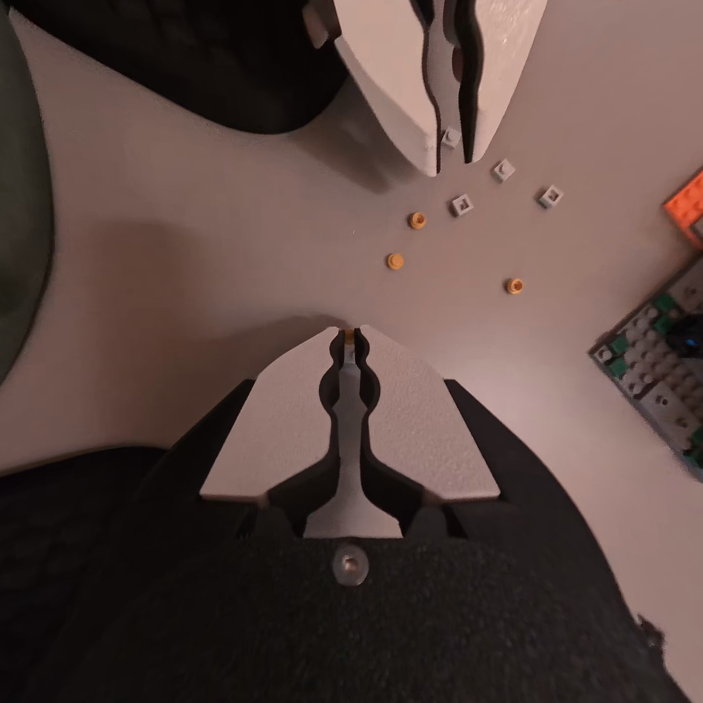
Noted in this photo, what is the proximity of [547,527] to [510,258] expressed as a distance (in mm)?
139

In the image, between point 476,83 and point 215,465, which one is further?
point 476,83

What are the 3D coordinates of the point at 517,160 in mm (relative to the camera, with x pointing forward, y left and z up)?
(160, -86, 100)

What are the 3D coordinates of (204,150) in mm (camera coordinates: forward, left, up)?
(153, 74, 101)

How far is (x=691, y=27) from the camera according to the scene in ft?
0.53

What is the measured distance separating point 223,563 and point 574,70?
25.1 centimetres

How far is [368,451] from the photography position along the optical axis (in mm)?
73

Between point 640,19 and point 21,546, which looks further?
point 640,19

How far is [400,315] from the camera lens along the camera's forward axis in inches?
6.29

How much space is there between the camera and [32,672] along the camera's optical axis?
0.14 m

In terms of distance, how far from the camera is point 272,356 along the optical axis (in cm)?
15.8

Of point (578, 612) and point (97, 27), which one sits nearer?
point (578, 612)

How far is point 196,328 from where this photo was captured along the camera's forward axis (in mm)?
156

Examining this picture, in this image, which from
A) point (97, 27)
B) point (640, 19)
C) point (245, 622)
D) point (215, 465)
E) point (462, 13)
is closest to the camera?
point (245, 622)

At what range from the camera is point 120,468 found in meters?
0.14

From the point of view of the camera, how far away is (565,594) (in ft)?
0.16

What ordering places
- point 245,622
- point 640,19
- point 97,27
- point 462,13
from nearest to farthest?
point 245,622
point 462,13
point 97,27
point 640,19

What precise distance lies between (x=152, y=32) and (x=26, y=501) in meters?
0.21

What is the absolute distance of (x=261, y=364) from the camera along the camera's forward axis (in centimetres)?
15.8

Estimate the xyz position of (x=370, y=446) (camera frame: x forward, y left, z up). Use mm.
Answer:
(74, -4, -23)

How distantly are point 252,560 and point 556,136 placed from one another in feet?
0.72

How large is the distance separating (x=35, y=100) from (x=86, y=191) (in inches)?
1.91
